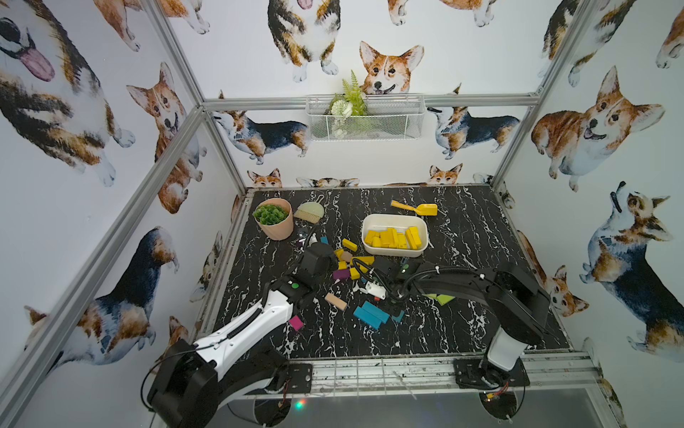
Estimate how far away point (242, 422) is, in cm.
68.7
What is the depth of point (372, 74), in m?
0.899
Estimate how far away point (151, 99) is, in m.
0.728
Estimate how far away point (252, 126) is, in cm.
102.9
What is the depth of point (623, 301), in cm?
68.8
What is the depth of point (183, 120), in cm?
85.6
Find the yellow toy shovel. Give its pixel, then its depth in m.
(423, 209), 1.152 m
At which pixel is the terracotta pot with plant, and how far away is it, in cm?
(275, 216), 97.5 cm
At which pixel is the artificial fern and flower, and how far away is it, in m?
(351, 102), 0.835 m
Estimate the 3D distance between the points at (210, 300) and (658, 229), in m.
1.278
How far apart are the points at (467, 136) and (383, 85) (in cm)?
42.4
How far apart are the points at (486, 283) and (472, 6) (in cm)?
77.2
